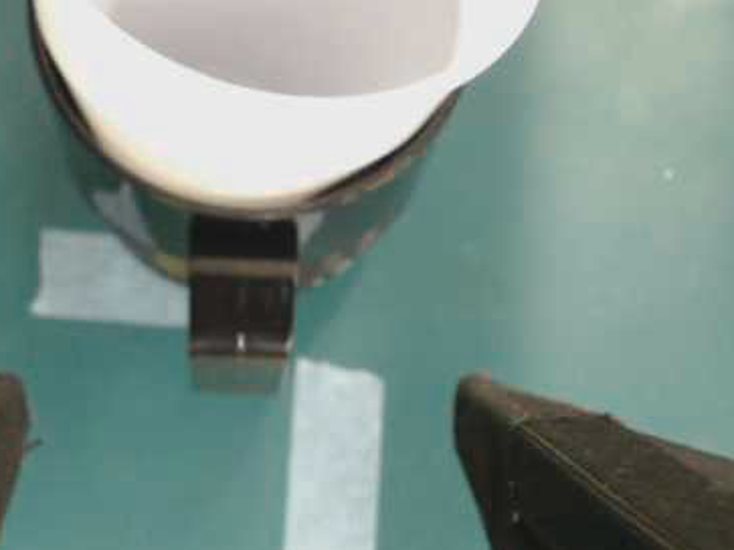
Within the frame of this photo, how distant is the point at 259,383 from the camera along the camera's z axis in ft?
0.703

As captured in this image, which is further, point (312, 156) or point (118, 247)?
point (118, 247)

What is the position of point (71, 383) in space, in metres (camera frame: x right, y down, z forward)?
(-0.059, 0.022, 0.253)

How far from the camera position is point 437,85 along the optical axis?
0.579ft

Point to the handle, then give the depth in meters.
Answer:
(245, 302), 0.198 meters

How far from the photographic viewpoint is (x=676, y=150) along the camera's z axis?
0.280m

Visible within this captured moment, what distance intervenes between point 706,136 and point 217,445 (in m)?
0.123

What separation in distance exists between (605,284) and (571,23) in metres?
0.058

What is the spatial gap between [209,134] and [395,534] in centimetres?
10.5

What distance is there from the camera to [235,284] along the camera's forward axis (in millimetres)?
199

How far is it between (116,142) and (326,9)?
47 millimetres

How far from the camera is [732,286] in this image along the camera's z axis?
27.4 centimetres

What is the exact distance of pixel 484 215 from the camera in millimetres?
272

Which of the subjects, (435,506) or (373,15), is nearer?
(373,15)

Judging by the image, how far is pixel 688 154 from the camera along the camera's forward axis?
0.280 meters

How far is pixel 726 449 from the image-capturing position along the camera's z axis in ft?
0.867

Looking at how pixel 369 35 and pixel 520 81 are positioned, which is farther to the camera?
pixel 520 81

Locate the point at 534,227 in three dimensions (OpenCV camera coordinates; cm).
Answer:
(3.5, -1.0, 27.2)
